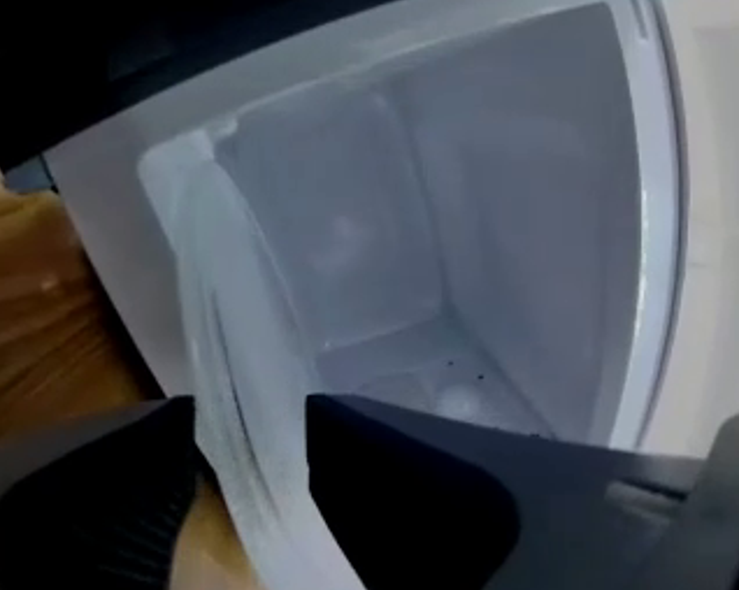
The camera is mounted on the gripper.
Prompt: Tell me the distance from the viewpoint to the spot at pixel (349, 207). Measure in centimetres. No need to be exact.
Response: Around 40 cm.

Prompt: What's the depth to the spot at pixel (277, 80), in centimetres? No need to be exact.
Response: The depth is 9 cm.

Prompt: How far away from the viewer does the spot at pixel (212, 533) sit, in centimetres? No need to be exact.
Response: Depth: 16 cm.

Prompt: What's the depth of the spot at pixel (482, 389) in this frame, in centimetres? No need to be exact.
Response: Maybe 37 cm.

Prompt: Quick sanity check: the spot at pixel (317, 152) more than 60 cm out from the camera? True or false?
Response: false

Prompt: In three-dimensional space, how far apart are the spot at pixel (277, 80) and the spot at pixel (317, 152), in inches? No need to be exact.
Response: Around 12 in.

